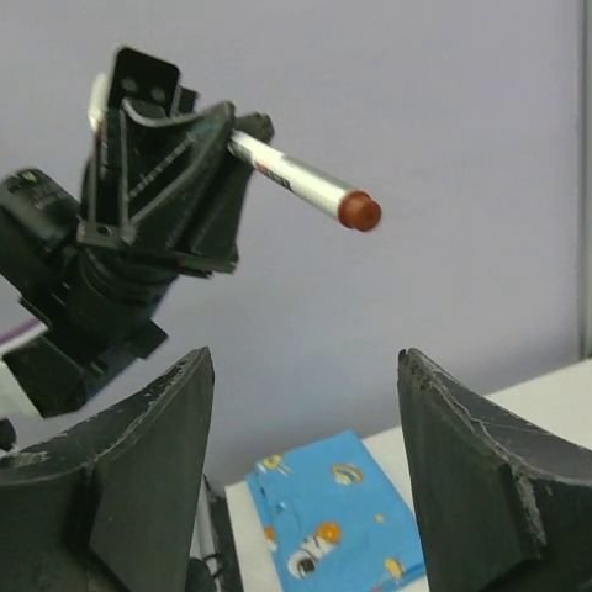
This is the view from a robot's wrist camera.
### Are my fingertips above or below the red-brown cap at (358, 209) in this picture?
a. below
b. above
a

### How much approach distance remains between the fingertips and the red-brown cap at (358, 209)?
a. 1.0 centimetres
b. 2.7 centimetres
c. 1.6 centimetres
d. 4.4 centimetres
b

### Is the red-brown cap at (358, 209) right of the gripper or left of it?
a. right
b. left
a

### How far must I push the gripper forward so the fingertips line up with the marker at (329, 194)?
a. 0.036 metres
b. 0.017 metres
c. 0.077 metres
a

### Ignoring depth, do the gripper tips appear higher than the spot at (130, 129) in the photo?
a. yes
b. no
b

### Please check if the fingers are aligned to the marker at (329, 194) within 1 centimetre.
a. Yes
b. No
b

